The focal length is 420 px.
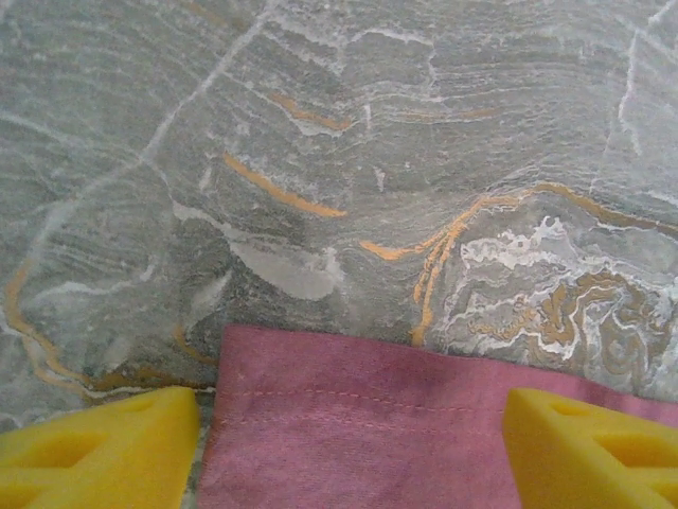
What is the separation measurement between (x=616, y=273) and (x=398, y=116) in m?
0.081

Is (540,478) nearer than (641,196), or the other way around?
(540,478)

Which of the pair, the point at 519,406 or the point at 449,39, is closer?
the point at 519,406

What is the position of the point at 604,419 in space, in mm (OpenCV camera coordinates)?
(46, 29, 73)

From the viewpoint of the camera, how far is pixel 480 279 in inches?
4.44

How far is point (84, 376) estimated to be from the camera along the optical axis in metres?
0.090

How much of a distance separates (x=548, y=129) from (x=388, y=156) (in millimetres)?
49

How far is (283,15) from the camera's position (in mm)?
100

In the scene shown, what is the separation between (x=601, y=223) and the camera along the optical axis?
4.81 inches

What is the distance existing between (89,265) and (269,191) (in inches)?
1.69

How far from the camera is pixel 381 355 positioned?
10.6cm

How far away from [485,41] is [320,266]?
77mm

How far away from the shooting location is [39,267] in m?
0.088

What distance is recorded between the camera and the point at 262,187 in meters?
0.099

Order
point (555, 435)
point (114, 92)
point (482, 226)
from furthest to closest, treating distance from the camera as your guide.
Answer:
point (482, 226)
point (114, 92)
point (555, 435)

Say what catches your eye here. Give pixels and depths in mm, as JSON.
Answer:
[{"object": "maroon shirt", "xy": [318, 408], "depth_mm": 102}]

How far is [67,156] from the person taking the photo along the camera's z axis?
89 millimetres

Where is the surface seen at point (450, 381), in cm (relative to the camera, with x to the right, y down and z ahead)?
(2.8, 3.3, 11.0)
